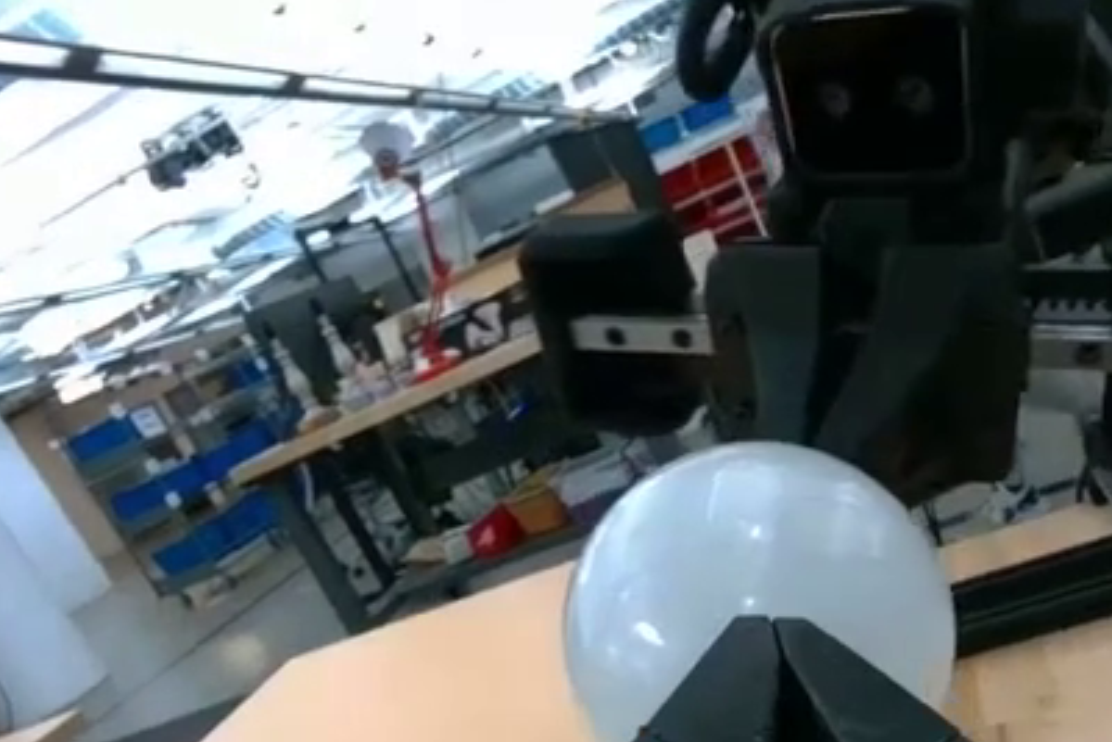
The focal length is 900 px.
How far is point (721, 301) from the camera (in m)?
0.204
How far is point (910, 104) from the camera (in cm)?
19.4
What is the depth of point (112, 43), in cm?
299.8
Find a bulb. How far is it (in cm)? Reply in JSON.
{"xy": [760, 532], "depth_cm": 12.7}
